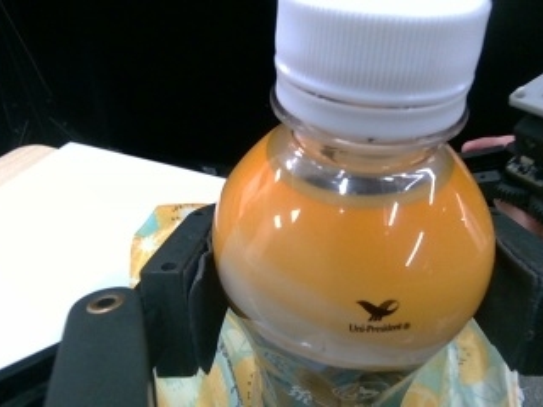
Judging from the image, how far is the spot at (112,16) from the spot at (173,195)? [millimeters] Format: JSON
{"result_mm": 984}

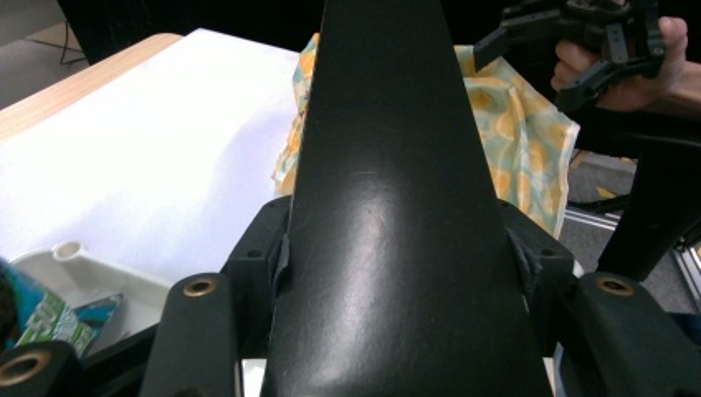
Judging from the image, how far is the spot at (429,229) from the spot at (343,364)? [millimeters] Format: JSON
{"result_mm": 34}

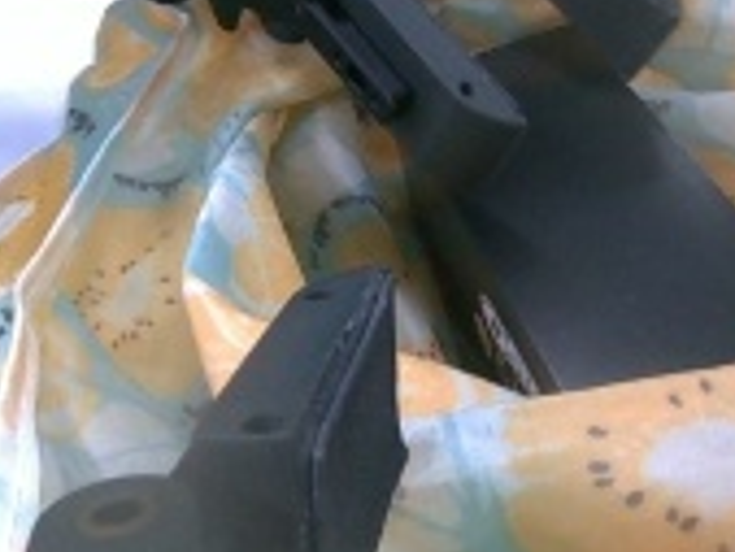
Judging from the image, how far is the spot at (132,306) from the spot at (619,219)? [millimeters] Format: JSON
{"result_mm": 93}

